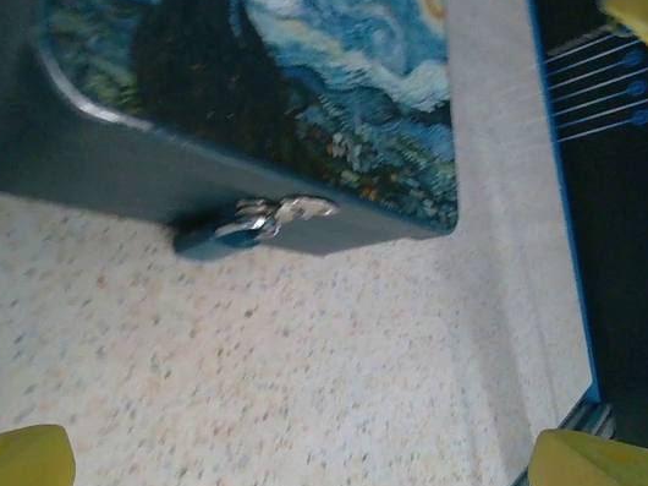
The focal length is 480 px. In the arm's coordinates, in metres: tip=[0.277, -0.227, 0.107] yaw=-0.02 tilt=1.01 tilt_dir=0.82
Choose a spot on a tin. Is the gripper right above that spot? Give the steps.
Tin: at (269, 59)
Spot straight below the gripper: (90, 421)
Offset right in the image ≈ 0.008 m
Offset up in the image ≈ 0.102 m
Image right, in the arm's axes = (cos(yaw), sin(yaw)) = (cos(-0.02), sin(-0.02)) = (1.000, -0.020)
Image up, in the arm's axes = (-sin(yaw), cos(yaw)) = (0.020, 1.000)
Move = offset right × image right + offset up × image up = 0.008 × (1.000, -0.020) + 0.102 × (0.020, 1.000) = (0.010, 0.102) m
Goal = tip + move = (0.277, -0.227) + (0.010, 0.102) = (0.287, -0.125) m
Length of the move = √(0.010² + 0.102²) = 0.102 m
Lined up (within 0.02 m)? 0.102 ≥ 0.02, so no
